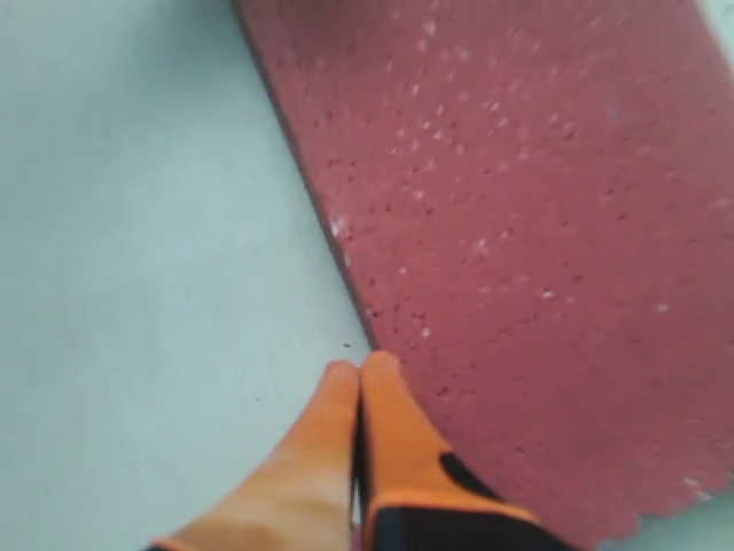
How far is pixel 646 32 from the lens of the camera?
0.583ft

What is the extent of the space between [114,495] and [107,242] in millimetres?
81

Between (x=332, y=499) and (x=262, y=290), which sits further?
(x=262, y=290)

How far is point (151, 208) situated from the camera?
191mm

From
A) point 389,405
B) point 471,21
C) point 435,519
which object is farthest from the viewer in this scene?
point 471,21

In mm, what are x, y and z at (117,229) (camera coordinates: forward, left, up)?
(190, 83, 8)

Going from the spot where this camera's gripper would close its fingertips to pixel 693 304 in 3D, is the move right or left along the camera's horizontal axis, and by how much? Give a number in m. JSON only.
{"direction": "right", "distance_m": 0.095}

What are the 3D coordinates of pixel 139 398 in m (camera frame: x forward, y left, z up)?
(0.185, 0.074, -0.047)

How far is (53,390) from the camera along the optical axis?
18.5 centimetres

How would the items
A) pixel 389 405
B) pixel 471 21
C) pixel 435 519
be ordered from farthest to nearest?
1. pixel 471 21
2. pixel 389 405
3. pixel 435 519

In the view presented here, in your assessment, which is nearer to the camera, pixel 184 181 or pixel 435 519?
pixel 435 519

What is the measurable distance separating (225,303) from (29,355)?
65 millimetres

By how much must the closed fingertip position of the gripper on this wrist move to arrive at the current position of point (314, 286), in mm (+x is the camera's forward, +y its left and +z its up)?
(69, 16, 21)

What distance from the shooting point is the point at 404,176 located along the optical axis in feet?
0.567

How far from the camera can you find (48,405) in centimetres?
18.5

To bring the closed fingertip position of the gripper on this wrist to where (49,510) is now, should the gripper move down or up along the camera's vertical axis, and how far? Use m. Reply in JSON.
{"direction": "down", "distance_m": 0.050}

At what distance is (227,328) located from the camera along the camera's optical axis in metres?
0.187

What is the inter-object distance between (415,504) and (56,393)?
6.25 inches

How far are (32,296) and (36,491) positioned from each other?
0.062 meters

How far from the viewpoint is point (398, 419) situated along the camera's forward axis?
91 mm

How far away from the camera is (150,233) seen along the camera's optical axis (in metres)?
0.190

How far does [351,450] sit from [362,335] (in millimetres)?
102

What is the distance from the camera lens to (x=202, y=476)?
0.183 meters

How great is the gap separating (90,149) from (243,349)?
0.281ft

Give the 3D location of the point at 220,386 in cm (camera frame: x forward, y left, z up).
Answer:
(18.5, 4.7, -4.3)

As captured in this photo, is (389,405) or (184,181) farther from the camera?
(184,181)

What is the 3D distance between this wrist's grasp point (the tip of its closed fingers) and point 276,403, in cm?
7.3
